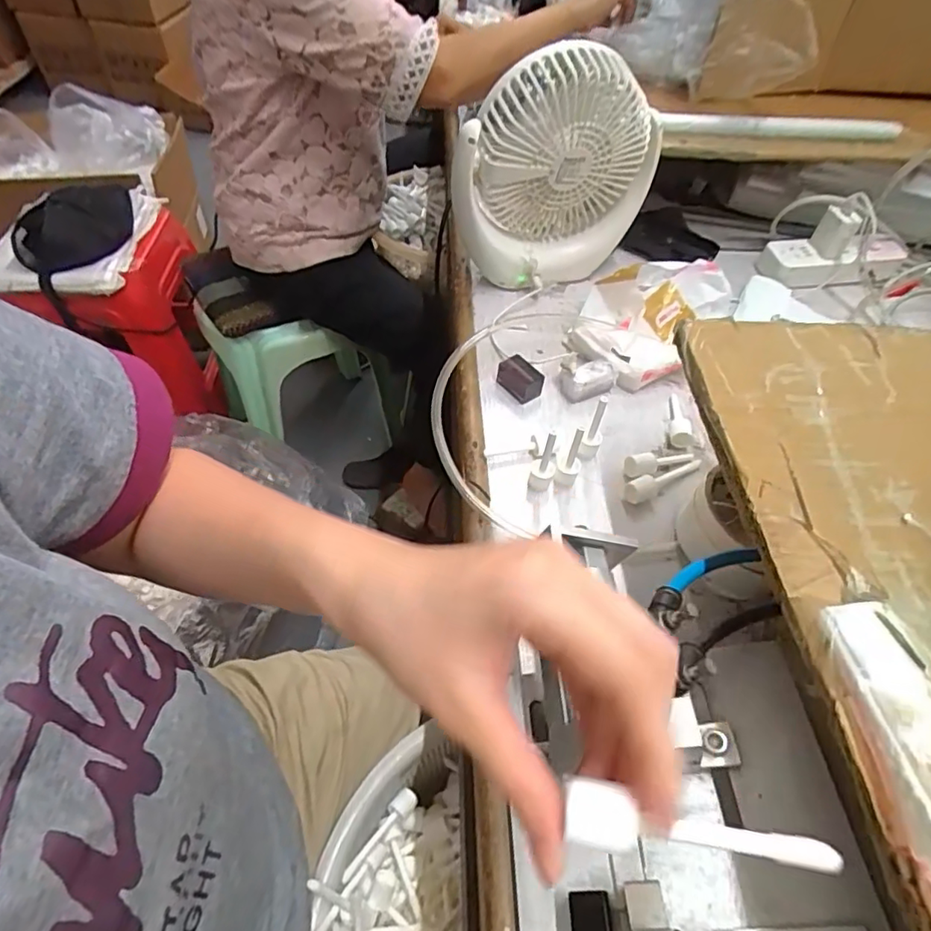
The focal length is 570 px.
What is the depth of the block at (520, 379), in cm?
51.9
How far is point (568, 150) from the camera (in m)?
0.526
